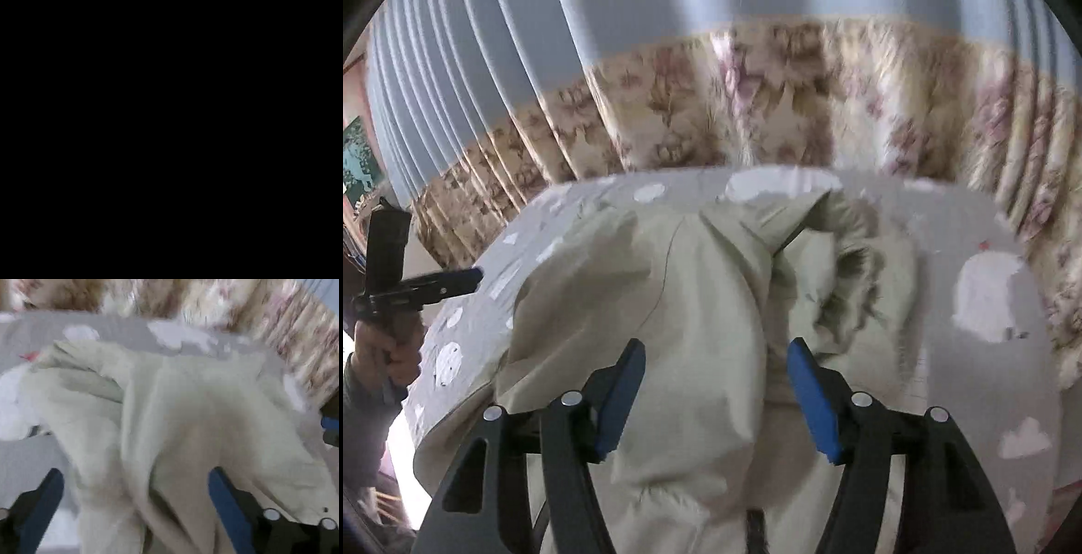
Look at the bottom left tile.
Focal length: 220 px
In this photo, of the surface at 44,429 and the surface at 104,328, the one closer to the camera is the surface at 44,429.
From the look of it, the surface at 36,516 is 6.7 cm from the camera.
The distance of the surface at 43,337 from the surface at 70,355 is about 10.9 cm.
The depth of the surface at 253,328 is 65.7 cm.
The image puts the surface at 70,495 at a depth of 18.8 cm.
